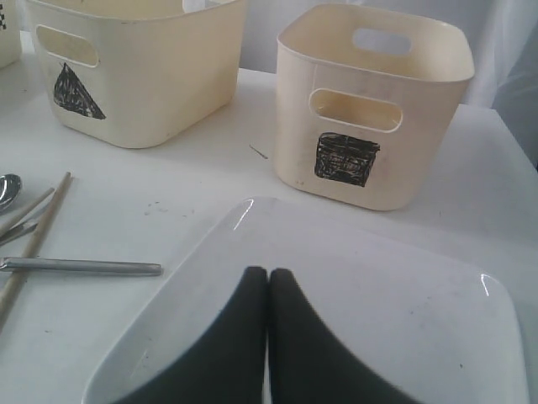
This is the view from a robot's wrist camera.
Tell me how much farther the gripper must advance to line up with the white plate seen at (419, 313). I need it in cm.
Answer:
Something like 16.4 cm.
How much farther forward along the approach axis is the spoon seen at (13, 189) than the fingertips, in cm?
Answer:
I'd say 25.6 cm.
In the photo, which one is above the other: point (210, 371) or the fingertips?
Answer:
The fingertips appear above point (210, 371) in the photo.
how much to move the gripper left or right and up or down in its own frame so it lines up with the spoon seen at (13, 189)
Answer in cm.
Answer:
The sideways and vertical offset from the gripper's axis to the spoon seen at (13, 189) is 22.8 cm to the left and 6.5 cm down.
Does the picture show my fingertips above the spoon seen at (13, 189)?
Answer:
No.
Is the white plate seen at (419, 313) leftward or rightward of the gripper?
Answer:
Confirmed: right.
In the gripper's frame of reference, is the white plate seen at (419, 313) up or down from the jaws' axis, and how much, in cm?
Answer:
The white plate seen at (419, 313) is 13.3 cm down.
